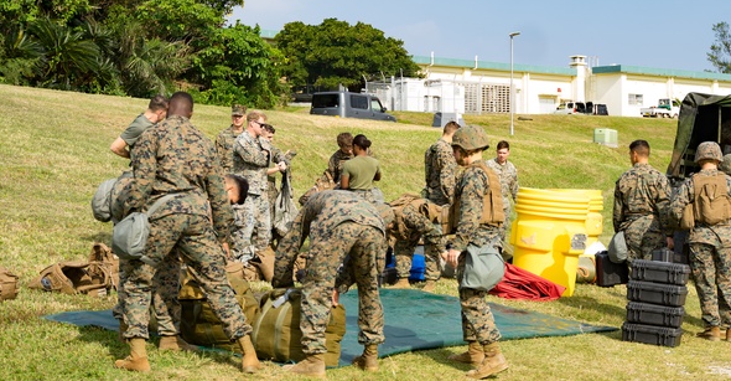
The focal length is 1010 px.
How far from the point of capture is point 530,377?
302 inches

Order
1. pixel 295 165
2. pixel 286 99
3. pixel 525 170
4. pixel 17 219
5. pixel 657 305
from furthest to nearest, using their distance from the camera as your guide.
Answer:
pixel 286 99 > pixel 525 170 > pixel 295 165 > pixel 17 219 > pixel 657 305

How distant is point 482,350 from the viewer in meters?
7.75

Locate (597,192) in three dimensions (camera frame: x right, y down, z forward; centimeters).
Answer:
(300, 3, 1298)

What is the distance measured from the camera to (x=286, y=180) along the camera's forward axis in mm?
12937

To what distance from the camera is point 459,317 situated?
9865mm

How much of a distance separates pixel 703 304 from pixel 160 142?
5.59 meters

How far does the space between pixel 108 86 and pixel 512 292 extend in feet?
80.7

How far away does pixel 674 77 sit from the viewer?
7815 centimetres

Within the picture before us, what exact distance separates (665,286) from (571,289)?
2723mm

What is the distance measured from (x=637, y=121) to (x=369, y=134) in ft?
122

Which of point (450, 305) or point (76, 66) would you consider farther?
point (76, 66)

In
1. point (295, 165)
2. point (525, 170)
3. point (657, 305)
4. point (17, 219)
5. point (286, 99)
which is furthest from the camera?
point (286, 99)

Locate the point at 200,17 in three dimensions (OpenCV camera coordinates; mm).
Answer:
(-6179, -6450, 38012)

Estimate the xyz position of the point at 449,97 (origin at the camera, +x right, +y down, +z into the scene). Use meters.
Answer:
(4.93, -5.47, 59.35)

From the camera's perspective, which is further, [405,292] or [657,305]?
[405,292]

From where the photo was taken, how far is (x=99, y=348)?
7.84 metres

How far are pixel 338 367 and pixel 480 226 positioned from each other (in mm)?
1499

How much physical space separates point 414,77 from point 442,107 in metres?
4.86

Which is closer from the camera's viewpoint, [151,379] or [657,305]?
[151,379]

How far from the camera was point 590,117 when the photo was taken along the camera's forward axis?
61.7 m

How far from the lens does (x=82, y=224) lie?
14.2 m

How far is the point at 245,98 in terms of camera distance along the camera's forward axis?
126 feet
